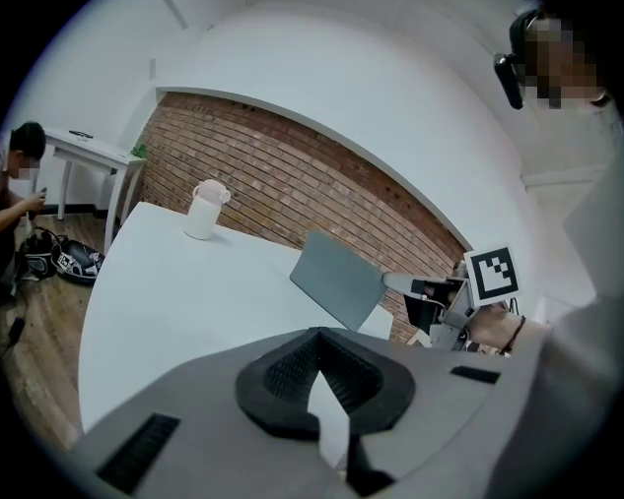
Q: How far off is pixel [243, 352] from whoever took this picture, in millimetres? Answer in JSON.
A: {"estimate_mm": 67}
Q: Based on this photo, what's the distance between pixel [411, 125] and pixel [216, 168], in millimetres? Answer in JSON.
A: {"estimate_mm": 1299}
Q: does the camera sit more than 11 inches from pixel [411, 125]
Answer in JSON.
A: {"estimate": true}
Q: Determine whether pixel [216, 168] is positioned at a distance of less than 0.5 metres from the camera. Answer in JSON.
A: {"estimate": false}
